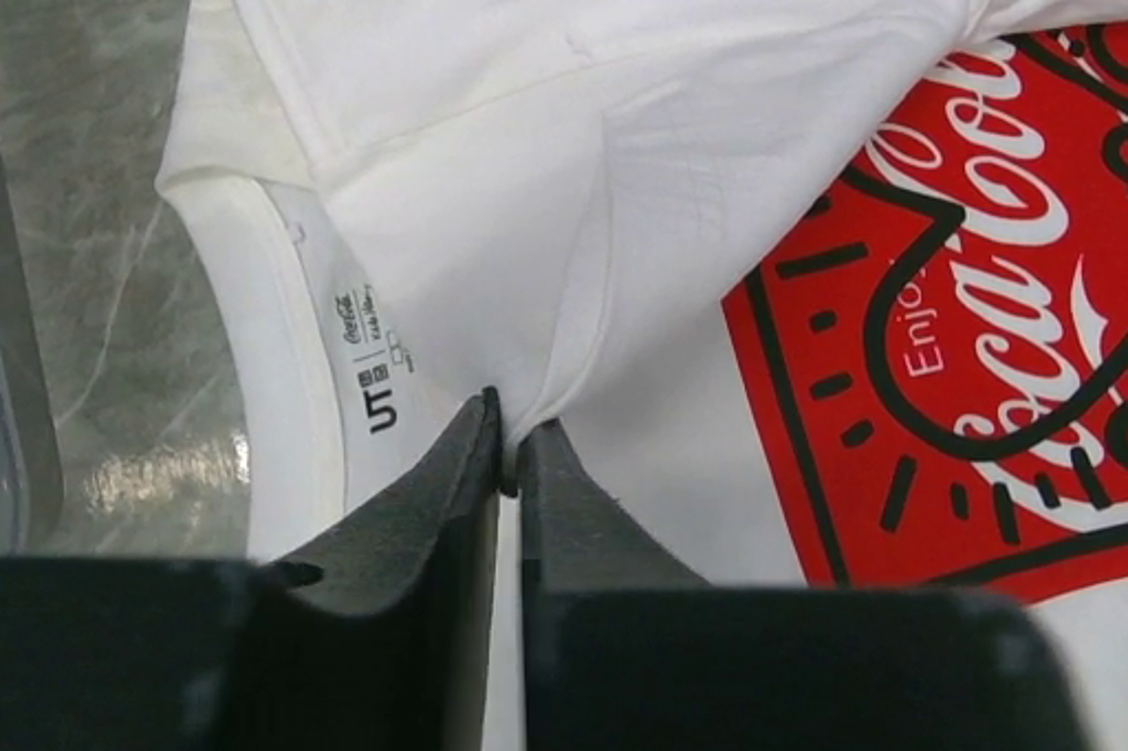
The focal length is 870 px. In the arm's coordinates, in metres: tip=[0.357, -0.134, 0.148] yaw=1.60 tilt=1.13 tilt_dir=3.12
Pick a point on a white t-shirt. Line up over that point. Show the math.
White t-shirt: pixel (494, 153)
Going straight down, the gripper lands at: (486, 473)
Gap right in the image ≈ -0.002 m
Gap up in the image ≈ 0.104 m
Image right, in the arm's axes = (cos(yaw), sin(yaw)) = (cos(1.60), sin(1.60)) = (-0.029, 1.000)
Image up, in the arm's axes = (-sin(yaw), cos(yaw)) = (-1.000, -0.029)
Move = gap right × image right + gap up × image up = -0.002 × (-0.029, 1.000) + 0.104 × (-1.000, -0.029) = (-0.104, -0.005) m
Goal = tip + move = (0.357, -0.134) + (-0.104, -0.005) = (0.253, -0.139) m
Length of the move = √((-0.104)² + (-0.005)²) = 0.104 m
Lined up already (within 0.02 m)? 0.104 ≥ 0.02, so no
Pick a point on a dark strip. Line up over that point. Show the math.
Dark strip: pixel (798, 267)
Going straight down, the gripper lands at: (486, 473)
Gap right in the image ≈ 0.105 m
Gap up in the image ≈ 0.073 m
Image right, in the arm's axes = (cos(yaw), sin(yaw)) = (cos(1.60), sin(1.60)) = (-0.029, 1.000)
Image up, in the arm's axes = (-sin(yaw), cos(yaw)) = (-1.000, -0.029)
Move = gap right × image right + gap up × image up = 0.105 × (-0.029, 1.000) + 0.073 × (-1.000, -0.029) = (-0.076, 0.103) m
Goal = tip + move = (0.357, -0.134) + (-0.076, 0.103) = (0.281, -0.031) m
Length of the move = √((-0.076)² + 0.103²) = 0.128 m
Lined up already (within 0.02 m)? 0.128 ≥ 0.02, so no
